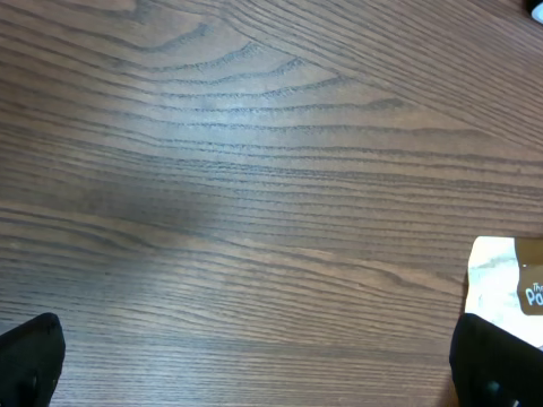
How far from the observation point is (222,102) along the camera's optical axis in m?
0.220

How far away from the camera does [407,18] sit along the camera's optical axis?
0.839ft

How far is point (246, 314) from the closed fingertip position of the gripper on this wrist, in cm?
16.7

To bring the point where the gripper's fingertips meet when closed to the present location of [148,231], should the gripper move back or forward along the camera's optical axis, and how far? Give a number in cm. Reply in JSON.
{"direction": "forward", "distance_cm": 12.4}

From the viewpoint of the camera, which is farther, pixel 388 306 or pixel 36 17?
pixel 388 306

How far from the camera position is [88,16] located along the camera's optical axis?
0.186m

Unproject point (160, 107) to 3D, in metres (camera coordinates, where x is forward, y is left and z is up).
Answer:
(0.208, 0.064, 0.055)

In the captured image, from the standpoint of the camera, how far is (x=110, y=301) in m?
0.218

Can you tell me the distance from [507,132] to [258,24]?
8.95 inches

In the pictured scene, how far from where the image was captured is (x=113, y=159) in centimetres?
20.4

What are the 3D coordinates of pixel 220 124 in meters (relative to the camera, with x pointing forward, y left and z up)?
(0.222, 0.031, 0.048)

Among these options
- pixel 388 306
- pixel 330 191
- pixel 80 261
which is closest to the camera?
pixel 80 261

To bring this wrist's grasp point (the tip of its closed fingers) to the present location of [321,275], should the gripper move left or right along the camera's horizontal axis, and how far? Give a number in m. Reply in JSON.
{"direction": "right", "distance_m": 0.043}

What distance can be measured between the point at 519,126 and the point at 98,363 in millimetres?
367

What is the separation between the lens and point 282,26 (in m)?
0.225

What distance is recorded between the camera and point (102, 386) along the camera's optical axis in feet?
0.745

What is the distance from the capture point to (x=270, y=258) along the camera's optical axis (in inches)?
9.98

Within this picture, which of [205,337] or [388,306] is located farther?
[388,306]

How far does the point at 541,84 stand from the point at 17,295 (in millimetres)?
413

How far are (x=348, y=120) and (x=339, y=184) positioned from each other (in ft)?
0.147

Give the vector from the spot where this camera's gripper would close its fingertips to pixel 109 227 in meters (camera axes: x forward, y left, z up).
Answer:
(0.115, 0.089, 0.020)

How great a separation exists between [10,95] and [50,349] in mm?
152

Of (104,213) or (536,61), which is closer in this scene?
(104,213)

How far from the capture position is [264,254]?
25.1 centimetres

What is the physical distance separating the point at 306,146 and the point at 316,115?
0.069 ft

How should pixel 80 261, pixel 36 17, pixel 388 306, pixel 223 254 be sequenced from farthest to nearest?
pixel 388 306 > pixel 223 254 > pixel 80 261 > pixel 36 17

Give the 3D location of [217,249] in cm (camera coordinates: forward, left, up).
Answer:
(23.8, 3.5, -3.0)
